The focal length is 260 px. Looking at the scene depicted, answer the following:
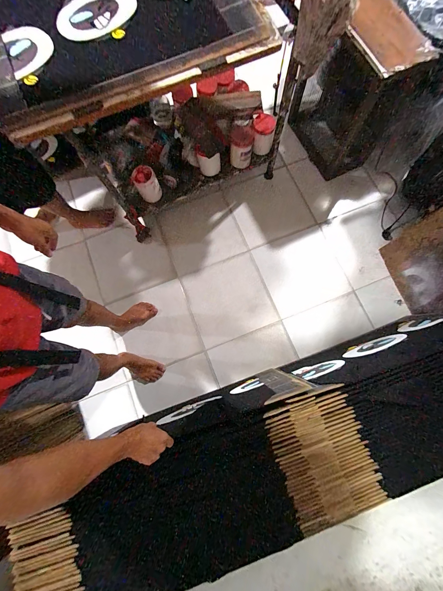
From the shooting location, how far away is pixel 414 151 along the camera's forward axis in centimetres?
140.2

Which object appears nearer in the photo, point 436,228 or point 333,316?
point 436,228

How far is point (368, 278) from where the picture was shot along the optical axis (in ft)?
4.42

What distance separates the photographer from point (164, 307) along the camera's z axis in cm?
134.6

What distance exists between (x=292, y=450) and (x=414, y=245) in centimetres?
107.7

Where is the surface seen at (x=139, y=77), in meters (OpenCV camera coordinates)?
(-0.230, -0.608, 0.726)

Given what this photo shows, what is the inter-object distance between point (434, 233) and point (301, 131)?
97.9 cm

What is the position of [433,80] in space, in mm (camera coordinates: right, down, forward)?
(944, -957, 1160)

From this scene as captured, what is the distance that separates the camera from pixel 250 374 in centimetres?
121.4

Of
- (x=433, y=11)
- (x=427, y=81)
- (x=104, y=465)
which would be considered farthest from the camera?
(x=427, y=81)

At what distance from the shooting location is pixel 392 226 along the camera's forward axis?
1362mm

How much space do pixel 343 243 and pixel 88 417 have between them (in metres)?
1.52

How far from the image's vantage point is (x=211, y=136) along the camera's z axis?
1.26 meters

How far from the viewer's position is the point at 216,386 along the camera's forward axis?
1.23 meters

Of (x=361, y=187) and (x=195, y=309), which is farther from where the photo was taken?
(x=361, y=187)

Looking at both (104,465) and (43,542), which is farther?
(43,542)

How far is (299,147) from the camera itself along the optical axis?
1.58 meters

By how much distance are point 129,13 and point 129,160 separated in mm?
671

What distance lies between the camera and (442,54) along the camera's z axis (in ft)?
3.45

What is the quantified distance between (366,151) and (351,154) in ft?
0.26

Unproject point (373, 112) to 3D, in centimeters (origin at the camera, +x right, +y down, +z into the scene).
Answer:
(81.5, -98.2, 139.7)

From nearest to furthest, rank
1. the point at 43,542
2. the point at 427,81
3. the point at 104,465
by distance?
the point at 104,465 < the point at 43,542 < the point at 427,81

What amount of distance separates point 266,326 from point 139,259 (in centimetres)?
77.7
